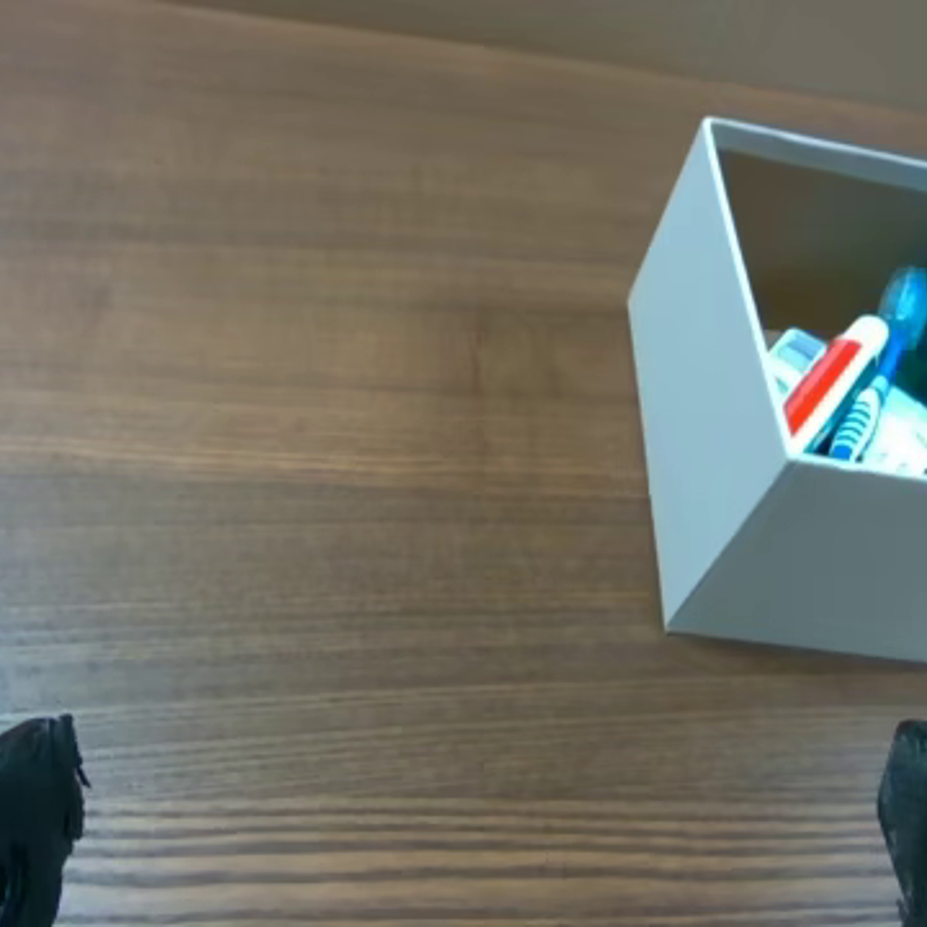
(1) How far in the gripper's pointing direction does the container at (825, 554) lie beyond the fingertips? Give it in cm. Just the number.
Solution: 15.1
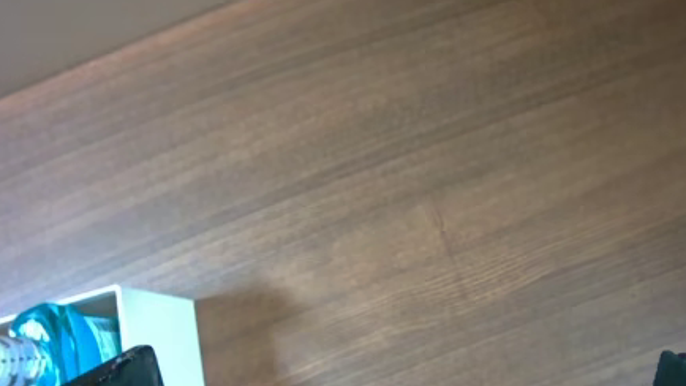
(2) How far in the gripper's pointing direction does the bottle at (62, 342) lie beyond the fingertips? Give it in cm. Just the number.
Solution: 17.0
